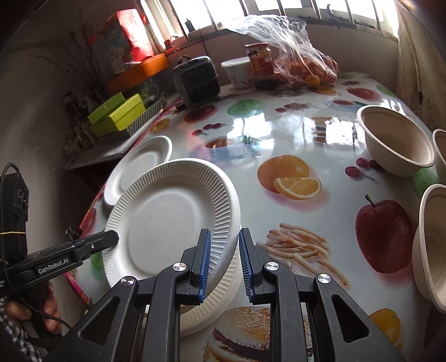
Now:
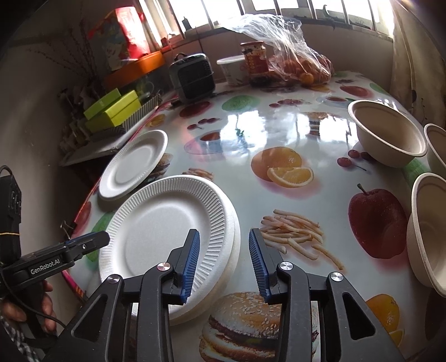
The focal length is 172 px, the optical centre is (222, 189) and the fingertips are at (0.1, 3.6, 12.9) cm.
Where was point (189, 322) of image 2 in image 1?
[195, 334]
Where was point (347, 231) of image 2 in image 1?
[353, 246]
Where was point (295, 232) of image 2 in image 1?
[301, 247]
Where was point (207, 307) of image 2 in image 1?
[212, 320]
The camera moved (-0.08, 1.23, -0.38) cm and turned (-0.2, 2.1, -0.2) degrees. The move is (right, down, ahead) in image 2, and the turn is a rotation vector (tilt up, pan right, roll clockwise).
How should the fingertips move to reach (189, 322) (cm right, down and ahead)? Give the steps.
Same point in image 1: (195, 334)
Lens distortion: too large to triangulate
Estimated depth: about 11.3 cm
Right of the camera: about -2.9 cm
Down from the camera: about 11.5 cm
Offset = (right, down, depth) - fingertips = (-2.9, 11.5, 11.3) - (0.1, 3.6, 12.9) = (-3.0, 7.9, -1.6) cm
Would closing now pinch that exact spot? no
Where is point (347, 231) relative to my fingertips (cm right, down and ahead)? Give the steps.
Same point in image 1: (353, 246)
Lens distortion: too large to triangulate
Estimated depth: about 12.6 cm
Right of the camera: about 11.6 cm
Down from the camera: about 4.0 cm
Offset = (right, down, depth) - fingertips = (11.6, 4.0, 12.6) - (0.1, 3.6, 12.9) = (11.5, 0.4, -0.3) cm
Would closing now pinch that exact spot? no
